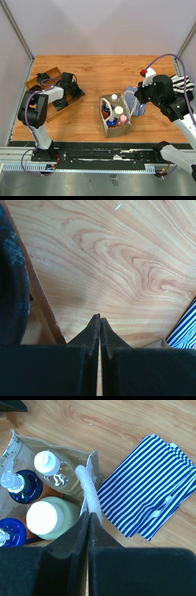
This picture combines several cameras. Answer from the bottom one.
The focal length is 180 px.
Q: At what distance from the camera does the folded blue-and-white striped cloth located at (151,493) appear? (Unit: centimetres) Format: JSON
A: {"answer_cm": 37.9}
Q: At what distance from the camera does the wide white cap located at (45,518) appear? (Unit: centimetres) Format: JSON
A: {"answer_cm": 25.2}
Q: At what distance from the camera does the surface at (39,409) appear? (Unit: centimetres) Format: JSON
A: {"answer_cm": 44.4}
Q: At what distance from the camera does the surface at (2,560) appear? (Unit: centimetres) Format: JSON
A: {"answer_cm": 3.2}
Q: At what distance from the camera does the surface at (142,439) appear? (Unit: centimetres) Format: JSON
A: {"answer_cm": 40.2}
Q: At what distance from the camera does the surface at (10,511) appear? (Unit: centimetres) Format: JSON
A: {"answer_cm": 33.6}
